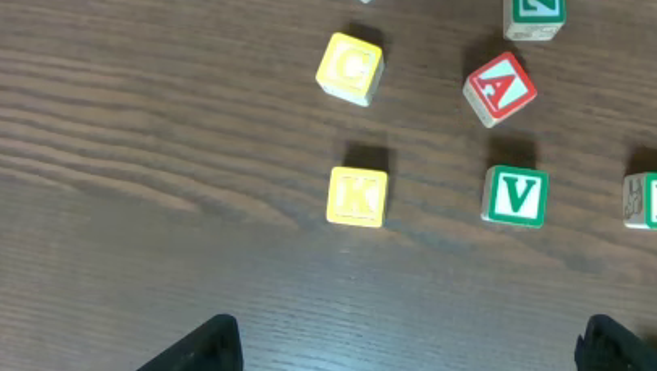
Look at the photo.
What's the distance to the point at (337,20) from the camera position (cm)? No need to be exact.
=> about 32 cm
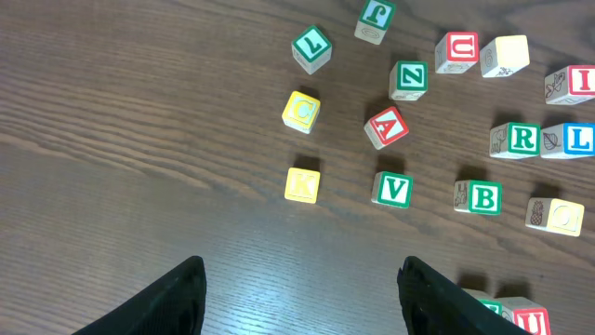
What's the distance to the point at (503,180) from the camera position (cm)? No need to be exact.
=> about 31 cm
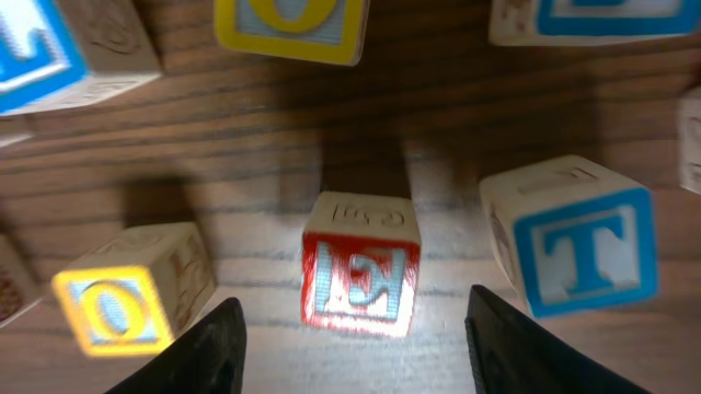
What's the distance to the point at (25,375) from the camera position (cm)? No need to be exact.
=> about 16 cm
